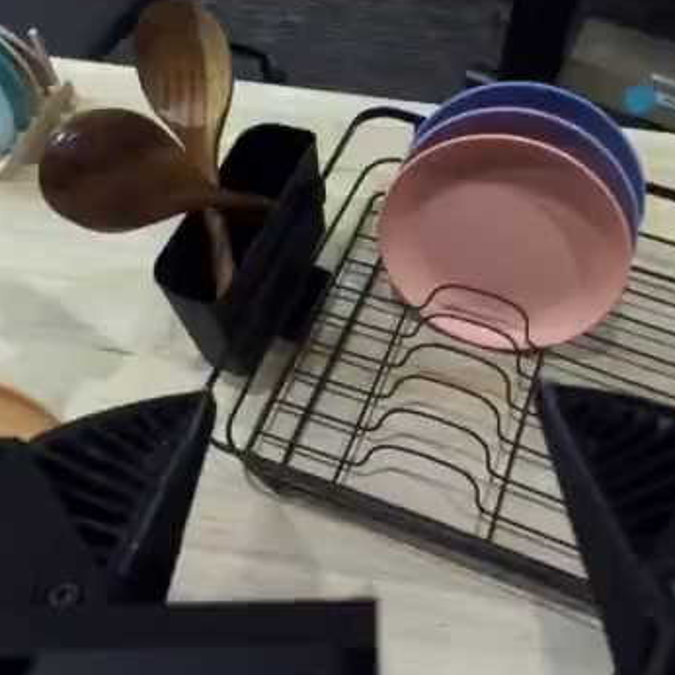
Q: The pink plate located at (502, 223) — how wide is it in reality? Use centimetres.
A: 17.4cm
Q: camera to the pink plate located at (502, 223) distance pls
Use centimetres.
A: 49.8cm
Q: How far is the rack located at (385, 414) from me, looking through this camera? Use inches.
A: 19.7in
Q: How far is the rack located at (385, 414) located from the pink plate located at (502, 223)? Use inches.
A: 6.2in
